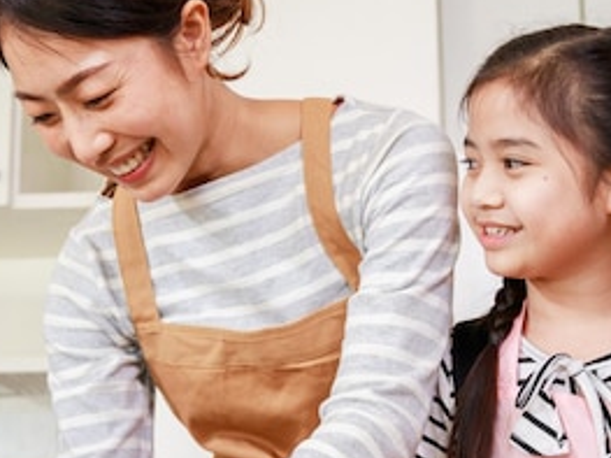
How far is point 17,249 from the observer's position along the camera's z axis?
2.86 meters

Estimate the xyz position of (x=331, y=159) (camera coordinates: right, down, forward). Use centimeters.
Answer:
(2, -6, 120)

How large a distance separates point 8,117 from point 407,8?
2.53ft

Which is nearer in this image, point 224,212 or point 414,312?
point 414,312

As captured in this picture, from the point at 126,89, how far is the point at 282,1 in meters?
1.31

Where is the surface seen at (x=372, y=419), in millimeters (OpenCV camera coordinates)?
(46, 129, 938)

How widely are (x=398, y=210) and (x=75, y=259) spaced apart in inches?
12.6

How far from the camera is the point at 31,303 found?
9.45ft

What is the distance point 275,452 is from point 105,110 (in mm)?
378

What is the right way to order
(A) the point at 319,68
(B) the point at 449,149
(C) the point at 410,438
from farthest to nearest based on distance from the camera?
1. (A) the point at 319,68
2. (B) the point at 449,149
3. (C) the point at 410,438

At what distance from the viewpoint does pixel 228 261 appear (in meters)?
1.22

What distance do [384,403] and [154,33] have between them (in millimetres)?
342

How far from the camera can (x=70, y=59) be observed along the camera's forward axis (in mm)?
1037

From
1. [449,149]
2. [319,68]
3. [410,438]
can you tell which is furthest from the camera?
[319,68]

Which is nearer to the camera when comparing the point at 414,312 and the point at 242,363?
the point at 414,312

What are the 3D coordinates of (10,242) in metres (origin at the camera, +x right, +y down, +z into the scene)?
(-0.59, 0.03, 2.80)

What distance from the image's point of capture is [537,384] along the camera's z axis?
115 centimetres

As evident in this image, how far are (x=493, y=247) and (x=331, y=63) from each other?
116 centimetres

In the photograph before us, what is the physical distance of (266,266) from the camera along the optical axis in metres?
1.21

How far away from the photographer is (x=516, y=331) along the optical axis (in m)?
1.22

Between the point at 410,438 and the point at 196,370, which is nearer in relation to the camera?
the point at 410,438

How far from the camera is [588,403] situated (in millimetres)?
1114

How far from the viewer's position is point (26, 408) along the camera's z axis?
283 centimetres
